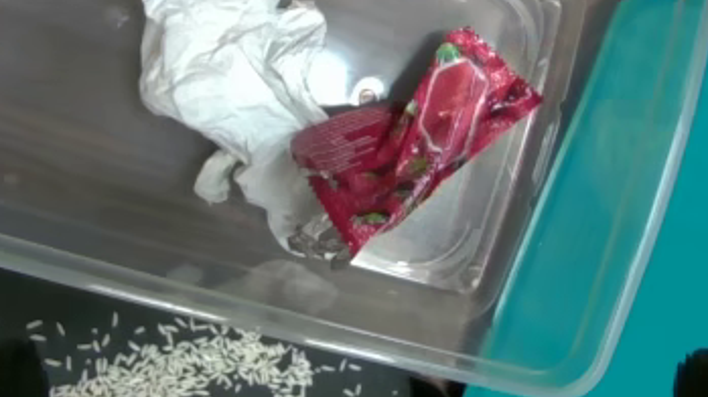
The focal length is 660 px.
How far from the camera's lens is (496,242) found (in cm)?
34.2

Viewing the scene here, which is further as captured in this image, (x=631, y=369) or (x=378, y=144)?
(x=631, y=369)

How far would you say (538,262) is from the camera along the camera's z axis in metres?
0.336

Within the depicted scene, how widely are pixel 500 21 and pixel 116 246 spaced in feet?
0.697

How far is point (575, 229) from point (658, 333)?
0.102 metres

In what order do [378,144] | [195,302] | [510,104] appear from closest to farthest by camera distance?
[195,302] < [378,144] < [510,104]

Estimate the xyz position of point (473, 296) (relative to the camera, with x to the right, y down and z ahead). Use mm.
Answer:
(62, 50, 343)

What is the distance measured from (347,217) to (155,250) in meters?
0.104

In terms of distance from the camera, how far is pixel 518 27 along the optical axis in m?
0.326

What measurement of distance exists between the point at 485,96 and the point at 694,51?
9.8 cm

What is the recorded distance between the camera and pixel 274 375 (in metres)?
0.328

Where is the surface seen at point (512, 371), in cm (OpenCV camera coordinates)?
(5.8, 6.3, 24.5)

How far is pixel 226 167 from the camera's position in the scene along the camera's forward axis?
0.957 feet

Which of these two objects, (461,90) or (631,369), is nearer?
(461,90)

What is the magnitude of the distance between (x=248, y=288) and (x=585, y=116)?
0.184 m

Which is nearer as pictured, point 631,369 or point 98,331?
point 98,331

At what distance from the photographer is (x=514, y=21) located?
326 millimetres

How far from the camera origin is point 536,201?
1.110ft

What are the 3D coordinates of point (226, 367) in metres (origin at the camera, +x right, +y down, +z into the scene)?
(-0.061, 0.080, 0.323)

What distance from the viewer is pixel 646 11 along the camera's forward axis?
1.041 ft

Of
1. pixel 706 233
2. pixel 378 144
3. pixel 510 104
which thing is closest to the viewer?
pixel 378 144

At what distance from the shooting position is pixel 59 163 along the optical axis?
29.8cm

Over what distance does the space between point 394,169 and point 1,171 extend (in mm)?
174
